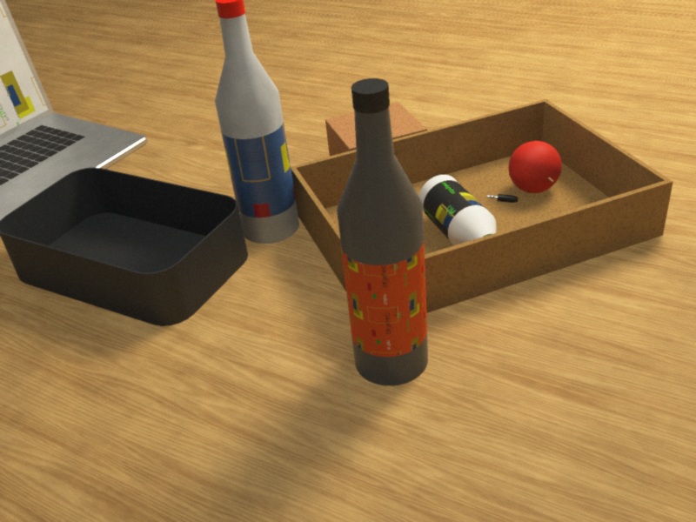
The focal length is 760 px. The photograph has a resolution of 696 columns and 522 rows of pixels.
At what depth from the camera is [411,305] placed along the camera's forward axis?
0.702 metres

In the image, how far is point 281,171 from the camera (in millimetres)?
927

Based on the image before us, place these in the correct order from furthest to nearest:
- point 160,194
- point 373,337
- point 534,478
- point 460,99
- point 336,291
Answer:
1. point 460,99
2. point 160,194
3. point 336,291
4. point 373,337
5. point 534,478

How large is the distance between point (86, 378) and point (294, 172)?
35.4cm

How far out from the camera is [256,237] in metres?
0.972

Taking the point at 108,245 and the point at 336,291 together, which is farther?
the point at 108,245

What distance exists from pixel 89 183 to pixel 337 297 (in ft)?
1.336

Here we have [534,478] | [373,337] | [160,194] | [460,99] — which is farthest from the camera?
[460,99]

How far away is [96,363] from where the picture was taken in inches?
32.28

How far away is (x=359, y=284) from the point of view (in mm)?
686

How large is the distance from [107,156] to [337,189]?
40.8cm

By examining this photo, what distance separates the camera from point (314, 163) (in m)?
0.979

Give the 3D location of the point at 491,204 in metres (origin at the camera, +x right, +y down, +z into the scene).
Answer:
(0.187, -0.073, 0.993)

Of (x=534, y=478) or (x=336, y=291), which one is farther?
(x=336, y=291)

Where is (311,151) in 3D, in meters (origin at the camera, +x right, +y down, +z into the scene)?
(-0.055, -0.167, 1.163)

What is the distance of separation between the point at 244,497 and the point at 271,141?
420 mm

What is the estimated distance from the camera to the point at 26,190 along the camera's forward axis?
1121 mm

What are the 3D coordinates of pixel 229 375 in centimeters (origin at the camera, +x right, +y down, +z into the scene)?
(-12.3, 11.9, 78.6)

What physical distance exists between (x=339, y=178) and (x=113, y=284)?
325 mm

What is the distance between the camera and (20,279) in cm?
95.4

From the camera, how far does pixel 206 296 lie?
2.908 feet

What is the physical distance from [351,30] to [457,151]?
631 millimetres
